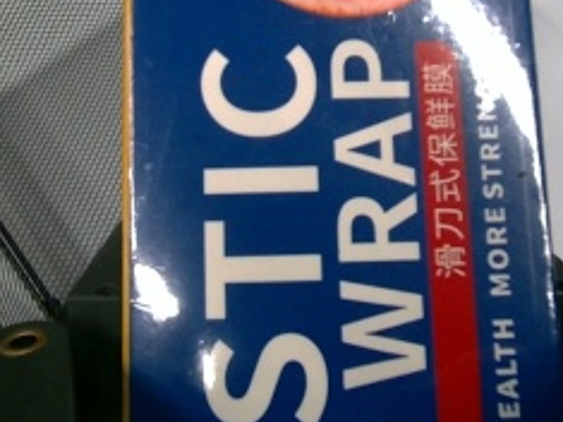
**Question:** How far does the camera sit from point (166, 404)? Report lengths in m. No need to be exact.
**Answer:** About 0.07 meters.

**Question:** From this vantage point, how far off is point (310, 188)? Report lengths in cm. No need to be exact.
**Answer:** About 7 centimeters.

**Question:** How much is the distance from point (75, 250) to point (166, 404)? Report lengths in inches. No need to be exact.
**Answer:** roughly 9 inches

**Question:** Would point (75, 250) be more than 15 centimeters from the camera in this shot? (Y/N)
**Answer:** Y

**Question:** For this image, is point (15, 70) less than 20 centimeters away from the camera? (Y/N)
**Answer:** N

